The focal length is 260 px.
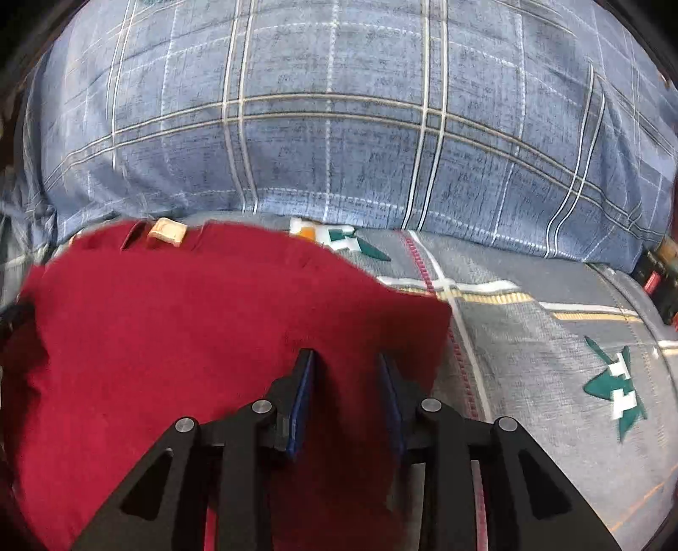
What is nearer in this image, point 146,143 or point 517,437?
point 517,437

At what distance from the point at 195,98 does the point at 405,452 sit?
269 millimetres

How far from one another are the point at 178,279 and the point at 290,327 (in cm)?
8.5

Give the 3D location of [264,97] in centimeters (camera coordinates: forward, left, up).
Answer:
(15.8, 6.1, 14.9)

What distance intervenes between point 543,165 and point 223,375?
0.931ft

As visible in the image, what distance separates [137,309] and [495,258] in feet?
0.926

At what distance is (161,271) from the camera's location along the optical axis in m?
0.147

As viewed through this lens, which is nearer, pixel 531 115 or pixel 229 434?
pixel 229 434

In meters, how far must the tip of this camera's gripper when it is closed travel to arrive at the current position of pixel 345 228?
0.123

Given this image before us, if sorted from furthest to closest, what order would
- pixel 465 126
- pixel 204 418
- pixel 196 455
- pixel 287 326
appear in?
pixel 465 126 > pixel 287 326 > pixel 204 418 > pixel 196 455

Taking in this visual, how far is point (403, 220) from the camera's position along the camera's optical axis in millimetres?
217

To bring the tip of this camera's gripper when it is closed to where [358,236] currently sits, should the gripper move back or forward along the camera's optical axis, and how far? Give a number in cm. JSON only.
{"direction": "forward", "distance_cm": 8.1}

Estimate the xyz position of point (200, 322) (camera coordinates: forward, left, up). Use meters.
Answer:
(0.127, 0.077, -0.019)

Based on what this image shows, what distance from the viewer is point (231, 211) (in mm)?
230

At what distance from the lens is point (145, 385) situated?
100mm

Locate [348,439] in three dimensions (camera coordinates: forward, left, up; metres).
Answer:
(0.098, -0.003, -0.065)

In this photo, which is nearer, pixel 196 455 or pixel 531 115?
pixel 196 455

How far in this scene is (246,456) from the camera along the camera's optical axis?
5.3 centimetres

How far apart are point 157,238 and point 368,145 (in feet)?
0.637

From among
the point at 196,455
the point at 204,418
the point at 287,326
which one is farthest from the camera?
the point at 287,326

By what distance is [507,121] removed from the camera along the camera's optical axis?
0.481ft

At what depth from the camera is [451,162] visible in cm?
18.0

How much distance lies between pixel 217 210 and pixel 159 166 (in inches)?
3.26

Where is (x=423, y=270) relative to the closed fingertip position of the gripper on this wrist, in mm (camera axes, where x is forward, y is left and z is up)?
(57, -59, 49)

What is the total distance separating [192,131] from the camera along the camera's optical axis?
0.569 feet

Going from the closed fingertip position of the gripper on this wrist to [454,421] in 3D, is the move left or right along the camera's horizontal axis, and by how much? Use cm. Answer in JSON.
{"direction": "right", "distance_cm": 3.2}

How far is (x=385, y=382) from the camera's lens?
0.093m
